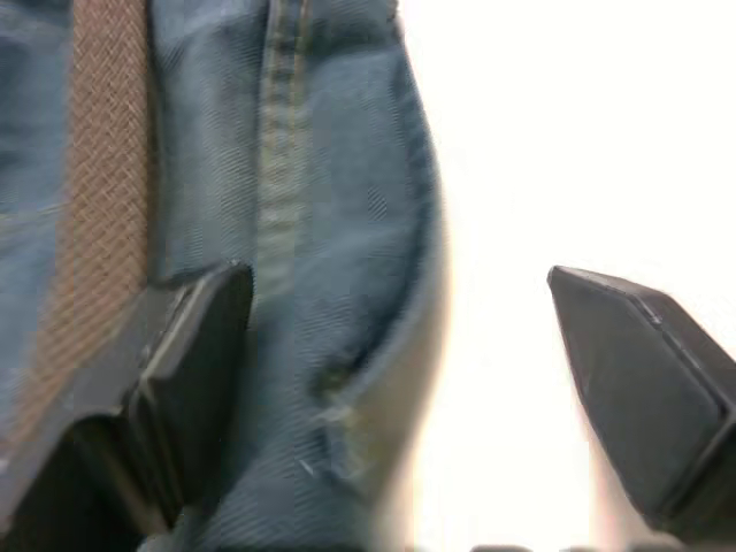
The direct distance between the surface at x=337, y=383 and the surface at x=268, y=322 works out to 2.0 cm.
The camera is separated from the surface at x=237, y=432 by 7.6 cm.
Between the surface at x=91, y=52 and the surface at x=547, y=492, the distance is 15.4 cm.
The picture puts the surface at x=91, y=52 at a depth of 12.0 cm.
From where the picture was taken, the surface at x=108, y=86 is about 11.5 cm away.
Straight-line distance, the surface at x=108, y=86 to the surface at x=237, y=432: 9.5 cm.
Of the surface at x=547, y=492 and the surface at x=144, y=342, the shallower in depth is the surface at x=144, y=342.
